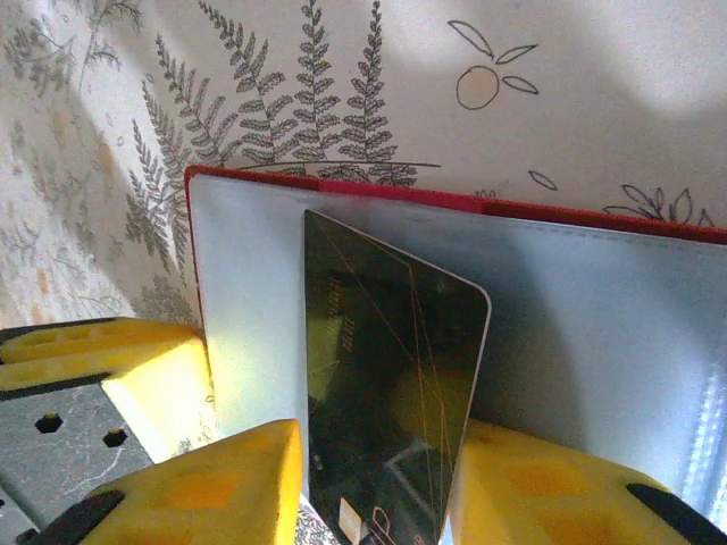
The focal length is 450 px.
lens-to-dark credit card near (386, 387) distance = 3.5 inches
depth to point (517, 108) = 3.1 inches
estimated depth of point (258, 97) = 4.8 inches
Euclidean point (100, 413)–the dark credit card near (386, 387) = 3.5 inches
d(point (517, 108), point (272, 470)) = 2.9 inches
